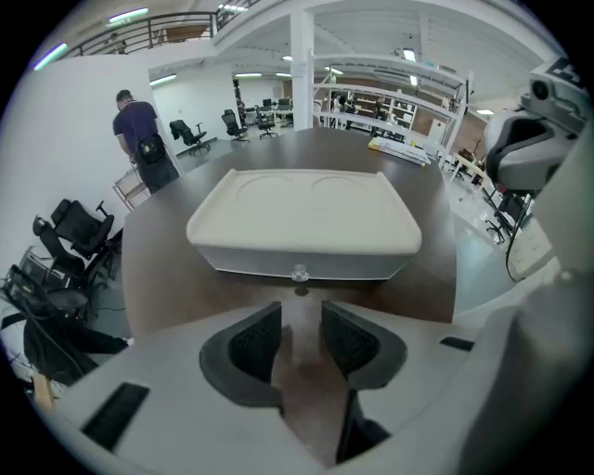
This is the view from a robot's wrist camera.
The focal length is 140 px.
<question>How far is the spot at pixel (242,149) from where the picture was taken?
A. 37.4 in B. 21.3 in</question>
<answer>B.</answer>
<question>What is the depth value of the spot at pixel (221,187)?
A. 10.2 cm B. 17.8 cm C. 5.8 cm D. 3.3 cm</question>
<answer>B.</answer>
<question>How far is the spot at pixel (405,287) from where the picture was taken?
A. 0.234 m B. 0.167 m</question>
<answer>B.</answer>
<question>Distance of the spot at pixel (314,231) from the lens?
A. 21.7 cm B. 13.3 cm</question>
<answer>B.</answer>
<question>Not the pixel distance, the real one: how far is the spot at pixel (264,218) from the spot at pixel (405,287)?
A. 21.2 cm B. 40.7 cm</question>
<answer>A.</answer>
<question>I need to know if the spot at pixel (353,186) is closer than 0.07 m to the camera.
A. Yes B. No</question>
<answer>B.</answer>
